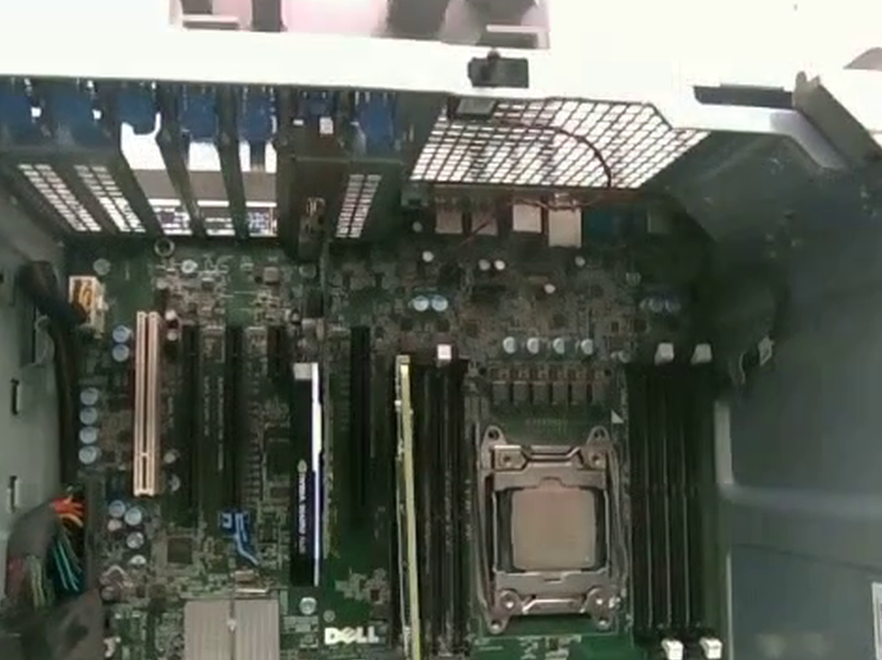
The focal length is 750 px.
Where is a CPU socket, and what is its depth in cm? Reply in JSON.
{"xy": [551, 544], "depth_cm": 37.0}
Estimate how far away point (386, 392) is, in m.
0.37
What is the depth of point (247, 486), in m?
0.36
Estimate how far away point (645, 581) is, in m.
0.38
